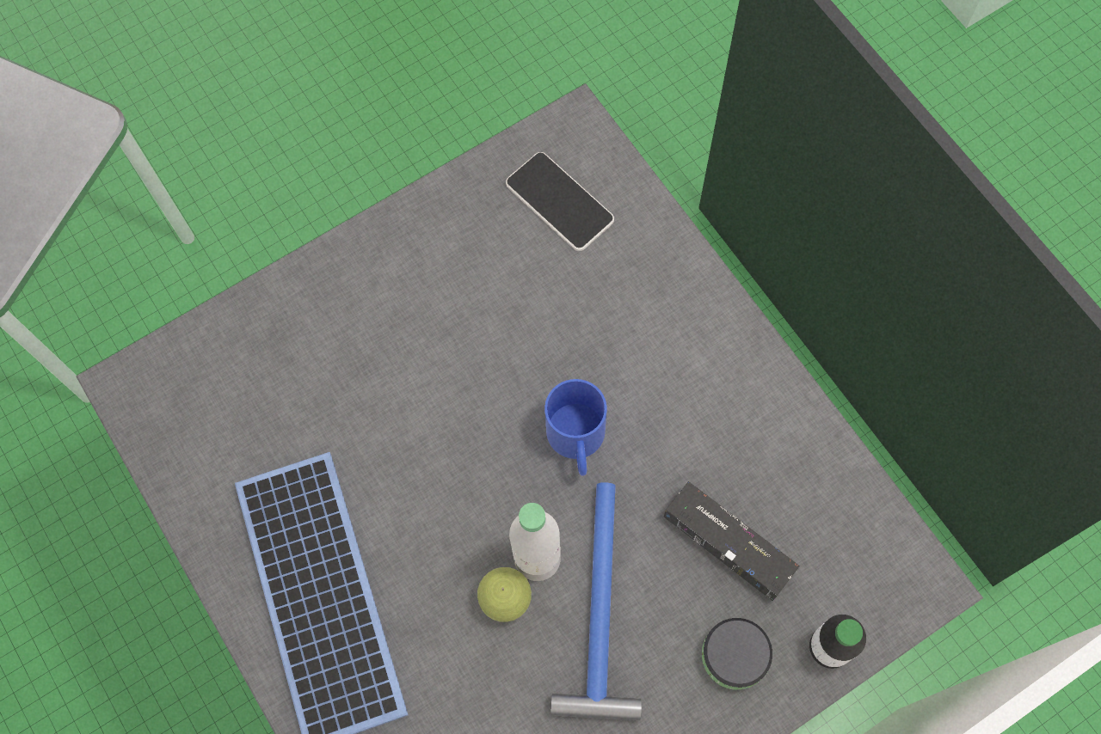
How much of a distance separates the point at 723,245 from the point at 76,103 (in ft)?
4.118

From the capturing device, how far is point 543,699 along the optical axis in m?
1.619

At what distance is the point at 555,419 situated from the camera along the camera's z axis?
5.713 feet

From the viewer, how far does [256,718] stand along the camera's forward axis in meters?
2.334

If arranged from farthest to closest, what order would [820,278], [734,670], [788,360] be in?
[820,278], [788,360], [734,670]

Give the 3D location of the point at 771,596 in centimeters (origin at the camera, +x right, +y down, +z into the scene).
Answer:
(28.0, 29.1, 164.0)

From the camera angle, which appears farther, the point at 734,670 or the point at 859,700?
the point at 859,700

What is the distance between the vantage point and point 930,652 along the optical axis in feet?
7.724

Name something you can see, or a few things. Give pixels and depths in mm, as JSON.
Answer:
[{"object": "box", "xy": [730, 541], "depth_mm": 1643}]

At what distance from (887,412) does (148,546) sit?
140.2 centimetres

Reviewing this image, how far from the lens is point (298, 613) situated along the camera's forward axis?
64.74 inches

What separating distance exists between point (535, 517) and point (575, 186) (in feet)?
1.917

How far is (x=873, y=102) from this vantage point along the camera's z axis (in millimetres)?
1826

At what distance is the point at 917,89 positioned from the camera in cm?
276.1

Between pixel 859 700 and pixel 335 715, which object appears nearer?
pixel 335 715

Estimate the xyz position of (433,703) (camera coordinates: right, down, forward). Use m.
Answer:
(-0.146, 0.420, 1.620)

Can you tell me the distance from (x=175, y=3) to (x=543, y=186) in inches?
55.58

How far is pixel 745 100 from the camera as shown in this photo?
2.194 m
